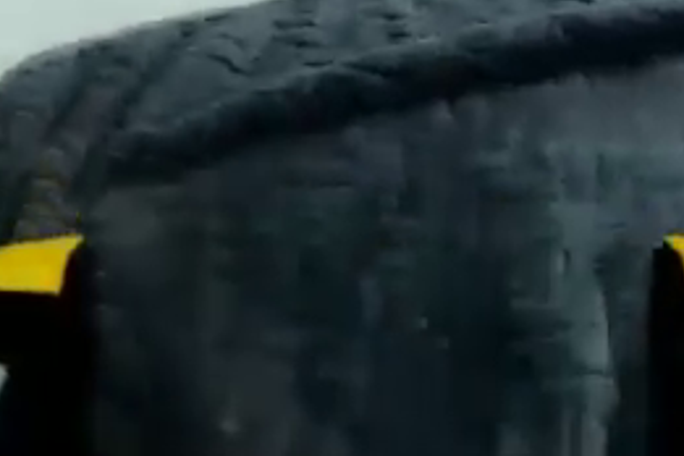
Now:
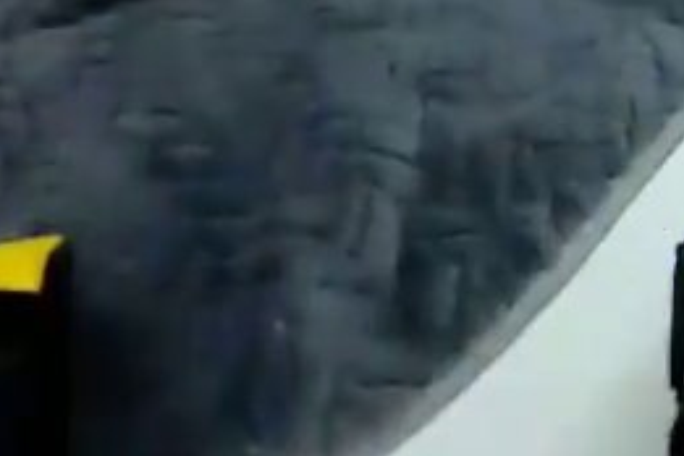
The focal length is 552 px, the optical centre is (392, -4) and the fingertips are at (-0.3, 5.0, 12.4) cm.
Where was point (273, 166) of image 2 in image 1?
[466, 397]
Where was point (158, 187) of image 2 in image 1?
[319, 423]
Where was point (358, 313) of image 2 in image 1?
out of view
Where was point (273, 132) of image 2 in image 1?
[458, 352]
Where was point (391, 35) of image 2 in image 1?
[558, 208]
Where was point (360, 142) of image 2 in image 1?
[566, 365]
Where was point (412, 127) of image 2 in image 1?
[602, 331]
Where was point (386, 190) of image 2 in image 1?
[590, 413]
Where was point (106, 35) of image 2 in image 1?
[213, 203]
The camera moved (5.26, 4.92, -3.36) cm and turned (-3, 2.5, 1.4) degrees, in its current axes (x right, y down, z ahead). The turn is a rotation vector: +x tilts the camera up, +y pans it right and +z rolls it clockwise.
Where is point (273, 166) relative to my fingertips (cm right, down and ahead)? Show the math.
Match in image 1: (466, 397)
Lens distortion: too large to triangulate
Depth ~ 16.0 cm
Right of the camera ~ -3.6 cm
Down from the camera ~ 5.2 cm
From the fingertips = (right, down, depth) - fingertips = (-3.6, 5.2, 16.0) - (-0.3, 5.0, 12.4) = (-3.3, 0.2, 3.6) cm
Is that point where the fingertips would close? no
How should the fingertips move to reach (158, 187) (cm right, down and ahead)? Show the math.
Match in image 1: (319, 423)
Lens distortion: too large to triangulate
Depth ~ 15.0 cm
Right of the camera ~ -7.1 cm
Down from the camera ~ 5.8 cm
From the fingertips = (right, down, depth) - fingertips = (-7.1, 5.8, 15.0) - (-0.3, 5.0, 12.4) = (-6.8, 0.8, 2.6) cm
Is that point where the fingertips would close? no
